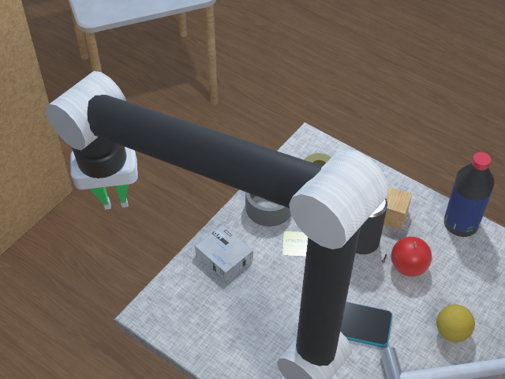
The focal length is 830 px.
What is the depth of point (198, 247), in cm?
150.3
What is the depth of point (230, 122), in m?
2.863
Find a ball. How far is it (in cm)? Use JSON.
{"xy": [455, 323], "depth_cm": 137.0}
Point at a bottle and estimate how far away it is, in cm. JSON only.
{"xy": [469, 197], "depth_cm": 146.2}
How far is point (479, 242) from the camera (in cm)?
154.3
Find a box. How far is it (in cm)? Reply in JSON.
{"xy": [224, 253], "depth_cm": 149.6}
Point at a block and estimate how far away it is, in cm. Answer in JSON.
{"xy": [397, 208], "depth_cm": 153.1}
